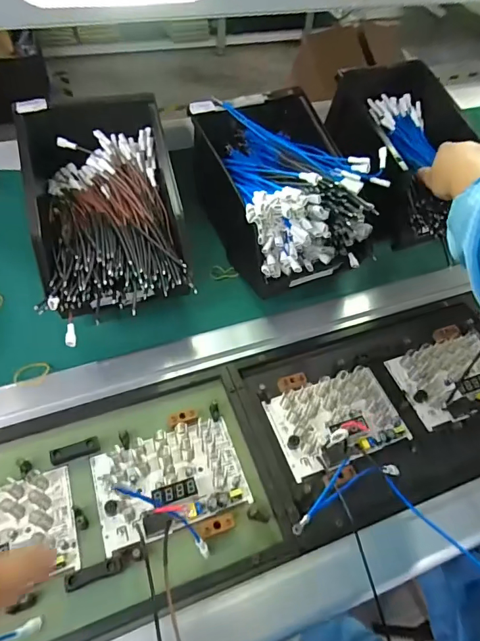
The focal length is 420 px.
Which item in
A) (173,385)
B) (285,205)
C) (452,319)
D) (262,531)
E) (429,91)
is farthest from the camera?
(429,91)

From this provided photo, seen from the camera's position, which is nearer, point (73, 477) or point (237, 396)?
point (73, 477)

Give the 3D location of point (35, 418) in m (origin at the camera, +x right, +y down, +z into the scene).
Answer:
(-0.214, 0.102, 0.440)

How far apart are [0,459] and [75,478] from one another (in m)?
0.075

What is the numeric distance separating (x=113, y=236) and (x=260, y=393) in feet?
0.758

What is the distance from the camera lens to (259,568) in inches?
14.19

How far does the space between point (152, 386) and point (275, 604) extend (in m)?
0.246

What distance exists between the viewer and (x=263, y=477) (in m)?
0.409

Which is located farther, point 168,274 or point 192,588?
point 168,274

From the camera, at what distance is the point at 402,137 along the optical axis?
2.022ft

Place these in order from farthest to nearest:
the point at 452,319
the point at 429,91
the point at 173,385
the point at 429,91 > the point at 452,319 > the point at 173,385

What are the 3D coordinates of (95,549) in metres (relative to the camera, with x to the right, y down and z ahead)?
(-0.126, 0.199, 0.365)

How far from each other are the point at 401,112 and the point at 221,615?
2.230 ft

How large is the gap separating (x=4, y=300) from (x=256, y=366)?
0.990ft

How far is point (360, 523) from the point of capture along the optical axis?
1.256 ft

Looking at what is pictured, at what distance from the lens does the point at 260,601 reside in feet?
1.158

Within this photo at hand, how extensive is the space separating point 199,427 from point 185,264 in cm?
17.3

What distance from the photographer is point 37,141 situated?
0.547 m

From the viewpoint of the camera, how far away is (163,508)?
37.8 centimetres

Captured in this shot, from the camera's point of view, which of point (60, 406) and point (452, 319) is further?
point (452, 319)

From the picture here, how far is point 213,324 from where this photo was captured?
520 millimetres

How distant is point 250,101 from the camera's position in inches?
20.88

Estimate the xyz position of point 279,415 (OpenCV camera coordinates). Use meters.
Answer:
(0.042, 0.103, 0.454)
